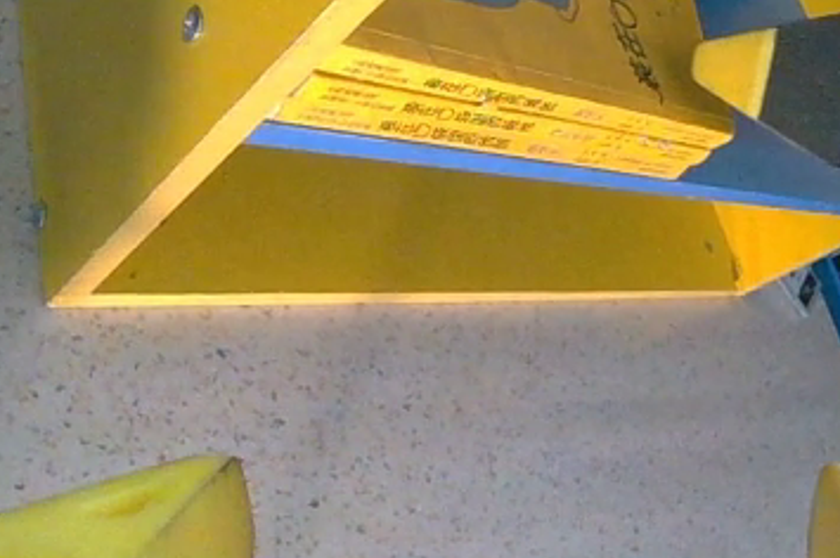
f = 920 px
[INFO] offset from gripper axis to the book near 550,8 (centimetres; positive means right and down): +0.6, +2.7
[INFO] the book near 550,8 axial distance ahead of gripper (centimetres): 25.9
